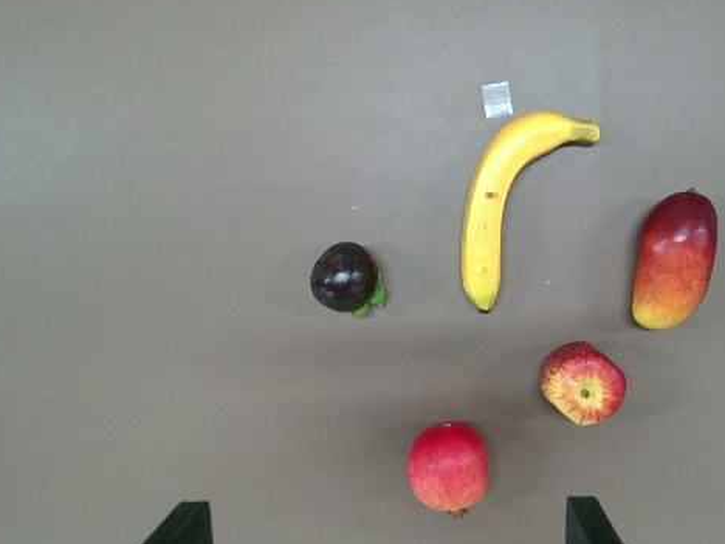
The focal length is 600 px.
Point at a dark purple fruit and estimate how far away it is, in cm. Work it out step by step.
Location: (344, 279)
Opposite edges: (310, 278), (380, 278)
Span in pixels = 380 − 310 = 70 px
True span ≈ 6.1 cm
Depth = focal length × true span / span in pixels = 600 × 6.1 / 70 = 52.3 cm
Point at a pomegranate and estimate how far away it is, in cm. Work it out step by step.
Location: (448, 456)
Opposite edges: (448, 422), (448, 512)
Span in pixels = 512 − 422 = 90 px
True span ≈ 7.8 cm
Depth = focal length × true span / span in pixels = 600 × 7.8 / 90 = 52.0 cm
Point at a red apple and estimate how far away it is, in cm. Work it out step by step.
Location: (583, 383)
Opposite edges: (552, 355), (614, 411)
Span in pixels = √((614 − 552)² + (411 − 355)²) = 84 px
True span ≈ 6.9 cm
Depth = focal length × true span / span in pixels = 600 × 6.9 / 84 = 49.3 cm
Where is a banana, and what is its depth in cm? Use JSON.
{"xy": [535, 135], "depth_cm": 49.9}
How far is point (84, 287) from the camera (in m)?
0.596
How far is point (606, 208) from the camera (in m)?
0.544
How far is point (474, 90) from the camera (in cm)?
53.8
